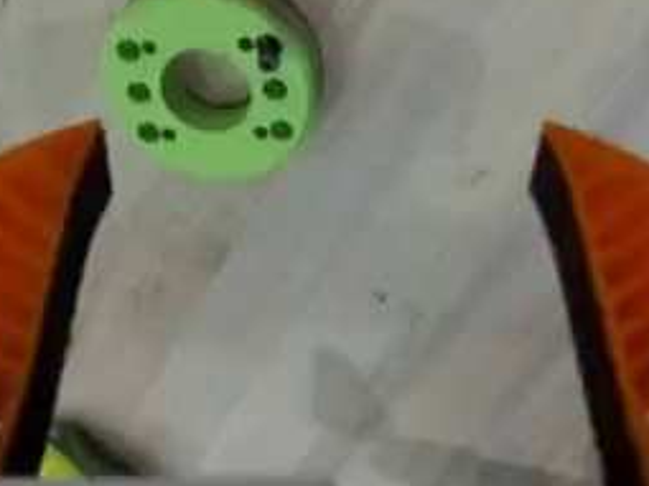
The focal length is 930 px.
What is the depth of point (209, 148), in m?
0.387
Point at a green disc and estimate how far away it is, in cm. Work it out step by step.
Pixel: (204, 24)
Opposite edges: (103, 73), (319, 73)
Apparent span = 319 - 103 = 216 px
True span ≈ 8.8 cm
Distance from the camera = focal length · true span / apparent span = 930 · 8.8 / 216 = 37.9 cm
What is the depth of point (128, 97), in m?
0.382
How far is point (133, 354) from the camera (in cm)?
48.7
